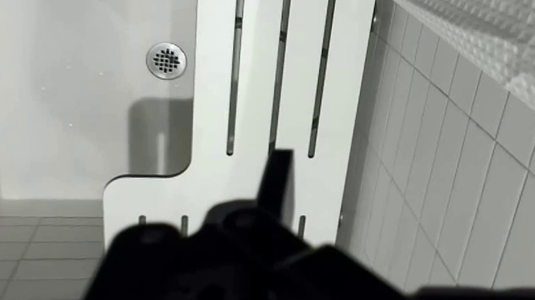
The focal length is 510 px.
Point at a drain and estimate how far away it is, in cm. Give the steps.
Position in the image: (165, 58)
Edge pixels: (166, 42), (166, 79)
Apparent size = 79 − 42 = 37 px
True size ≈ 10.6 cm
Depth = focal length × true size / apparent size = 510 × 10.6 / 37 = 146.1 cm
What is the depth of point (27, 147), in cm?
148.8
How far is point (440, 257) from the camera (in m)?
0.81
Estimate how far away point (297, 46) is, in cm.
97.0
